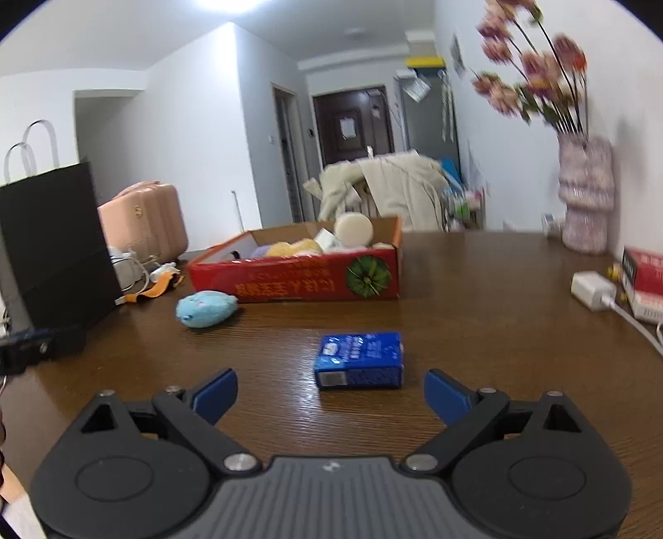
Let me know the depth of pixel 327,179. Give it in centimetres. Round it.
123 centimetres.

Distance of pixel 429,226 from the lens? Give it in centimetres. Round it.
111 centimetres.

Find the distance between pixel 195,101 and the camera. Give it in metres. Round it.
2.48 metres.

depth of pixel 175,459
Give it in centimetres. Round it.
5 centimetres.

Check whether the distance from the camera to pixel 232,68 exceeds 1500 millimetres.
Yes.

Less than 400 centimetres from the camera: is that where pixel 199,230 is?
Yes.

